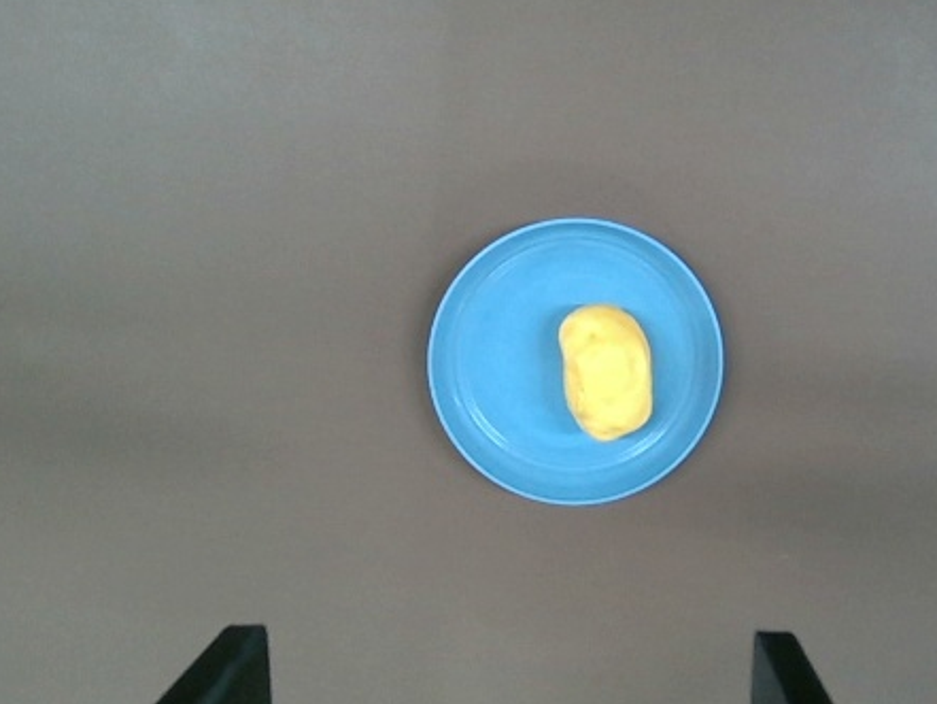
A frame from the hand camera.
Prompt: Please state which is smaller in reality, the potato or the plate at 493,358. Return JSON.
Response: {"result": "potato"}

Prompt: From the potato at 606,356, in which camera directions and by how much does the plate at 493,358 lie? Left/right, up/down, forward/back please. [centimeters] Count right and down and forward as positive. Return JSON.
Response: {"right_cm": -7.6, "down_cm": 0.2, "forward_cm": 3.5}

